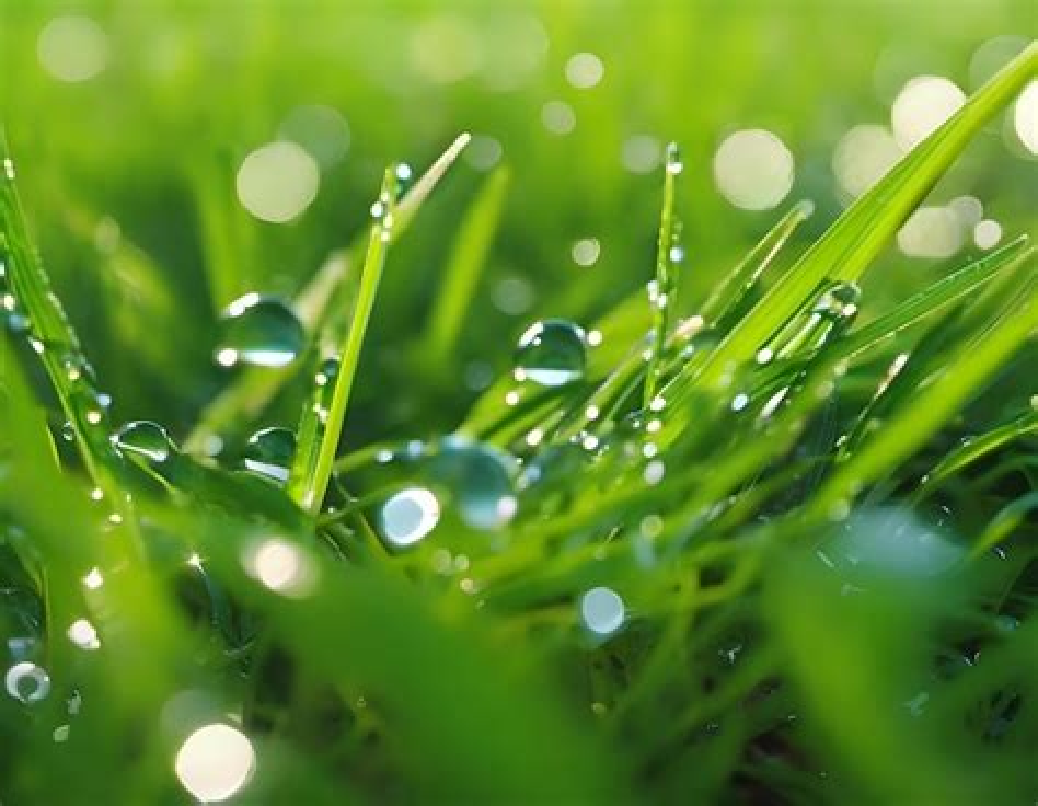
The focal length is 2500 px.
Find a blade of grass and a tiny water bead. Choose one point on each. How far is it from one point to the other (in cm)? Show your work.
Blade of grass: at (351, 355), depth ≈ 13.0 cm
Tiny water bead: at (476, 482), depth ≈ 12.0 cm
Difference in the image plane ≈ 0.9 cm
Depth difference = 13.0 - 12.0 = 1.0 cm
Straight-line distance = √(difference in the image plane² + depth difference²) = √(0.9² + 1.0²) = 1.3 cm
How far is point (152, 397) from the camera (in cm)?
17.9
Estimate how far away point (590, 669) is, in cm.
12.6
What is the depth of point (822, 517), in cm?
12.3
